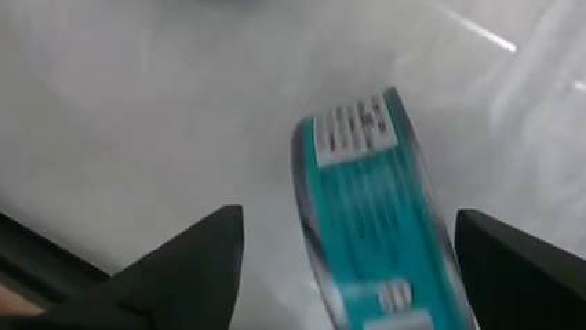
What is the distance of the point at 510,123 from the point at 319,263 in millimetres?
115

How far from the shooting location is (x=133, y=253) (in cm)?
21.4

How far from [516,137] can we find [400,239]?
0.345ft

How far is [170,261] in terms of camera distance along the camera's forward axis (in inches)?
2.91

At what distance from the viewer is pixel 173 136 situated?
0.200 meters

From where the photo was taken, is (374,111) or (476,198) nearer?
(374,111)

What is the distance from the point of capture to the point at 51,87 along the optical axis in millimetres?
205

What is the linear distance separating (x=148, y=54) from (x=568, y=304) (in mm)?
180

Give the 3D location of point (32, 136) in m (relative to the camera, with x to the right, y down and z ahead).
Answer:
(-0.121, -0.014, 0.210)

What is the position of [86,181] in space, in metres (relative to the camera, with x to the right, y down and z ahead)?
(-0.096, 0.007, 0.211)

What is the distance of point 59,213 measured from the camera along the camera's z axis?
21.6cm

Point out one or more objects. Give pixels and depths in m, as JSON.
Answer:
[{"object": "teal-labelled tin", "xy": [379, 228], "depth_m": 0.104}]

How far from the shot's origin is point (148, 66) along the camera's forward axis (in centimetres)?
19.6

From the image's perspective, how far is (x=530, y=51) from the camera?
17.2 cm

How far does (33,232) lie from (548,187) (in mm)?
235

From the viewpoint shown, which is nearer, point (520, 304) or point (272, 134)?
point (520, 304)

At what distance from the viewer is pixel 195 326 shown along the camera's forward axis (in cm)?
7.5
